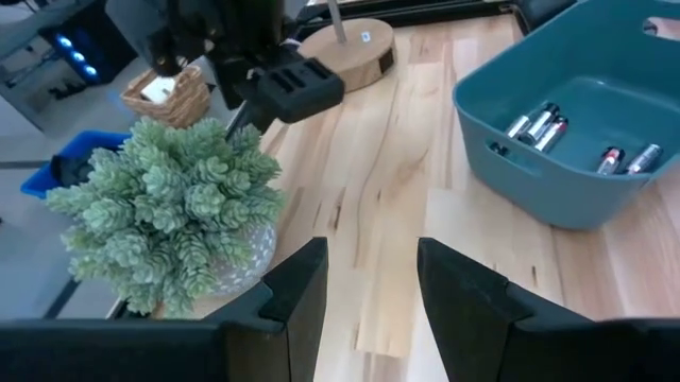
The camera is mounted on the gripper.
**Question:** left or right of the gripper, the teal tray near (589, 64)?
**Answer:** right

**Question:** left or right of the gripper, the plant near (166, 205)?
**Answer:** left

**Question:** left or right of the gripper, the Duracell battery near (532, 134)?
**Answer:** right

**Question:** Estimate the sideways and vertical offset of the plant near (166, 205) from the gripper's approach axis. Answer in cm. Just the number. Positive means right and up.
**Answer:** (-11.5, -2.0)

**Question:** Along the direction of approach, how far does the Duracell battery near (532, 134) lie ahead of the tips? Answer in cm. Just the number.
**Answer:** 21.3

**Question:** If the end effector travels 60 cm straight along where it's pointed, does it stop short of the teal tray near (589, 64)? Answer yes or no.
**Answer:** no

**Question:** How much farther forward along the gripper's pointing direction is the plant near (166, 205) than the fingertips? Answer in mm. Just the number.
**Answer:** 91

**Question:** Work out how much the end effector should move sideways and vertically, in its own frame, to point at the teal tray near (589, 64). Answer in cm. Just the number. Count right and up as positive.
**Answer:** (23.0, 6.2)

